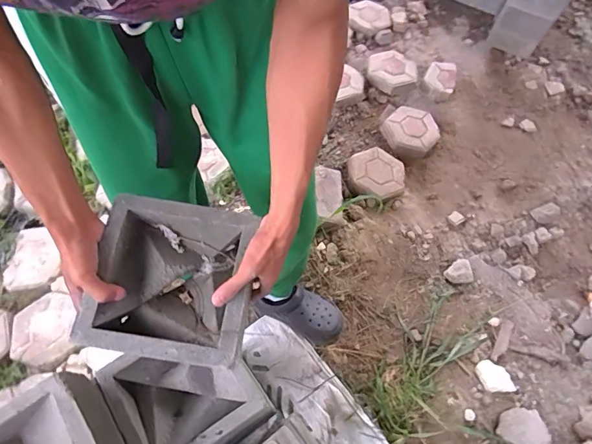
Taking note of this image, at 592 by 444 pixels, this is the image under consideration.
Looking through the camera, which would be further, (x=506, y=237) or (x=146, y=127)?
(x=506, y=237)

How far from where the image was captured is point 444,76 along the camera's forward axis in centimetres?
165.6

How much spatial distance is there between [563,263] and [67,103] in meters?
1.495

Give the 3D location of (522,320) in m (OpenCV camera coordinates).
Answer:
(0.688, 0.298, 1.245)

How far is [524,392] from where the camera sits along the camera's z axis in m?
1.111

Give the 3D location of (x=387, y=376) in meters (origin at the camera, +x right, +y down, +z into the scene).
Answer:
(0.244, 0.415, 1.099)

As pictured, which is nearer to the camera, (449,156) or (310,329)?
(310,329)

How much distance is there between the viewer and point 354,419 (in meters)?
1.049

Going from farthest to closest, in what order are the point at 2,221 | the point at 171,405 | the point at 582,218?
the point at 582,218, the point at 2,221, the point at 171,405

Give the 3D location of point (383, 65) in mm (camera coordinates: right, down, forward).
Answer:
(347, -623, 1630)

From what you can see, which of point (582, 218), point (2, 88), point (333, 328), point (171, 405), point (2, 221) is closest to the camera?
point (2, 88)

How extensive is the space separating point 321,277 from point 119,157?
75.7cm

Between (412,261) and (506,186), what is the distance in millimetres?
531

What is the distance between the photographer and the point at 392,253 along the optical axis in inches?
52.12

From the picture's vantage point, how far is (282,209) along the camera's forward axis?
49.4 cm

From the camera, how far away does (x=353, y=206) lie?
136.0cm

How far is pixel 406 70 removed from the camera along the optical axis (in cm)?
163.5

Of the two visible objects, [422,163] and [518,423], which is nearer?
[518,423]

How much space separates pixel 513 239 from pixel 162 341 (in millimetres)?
1288

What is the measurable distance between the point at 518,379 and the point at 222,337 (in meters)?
0.987

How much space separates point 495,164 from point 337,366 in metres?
0.996

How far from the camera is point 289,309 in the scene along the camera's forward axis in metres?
1.074

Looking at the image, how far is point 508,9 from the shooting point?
5.610 ft
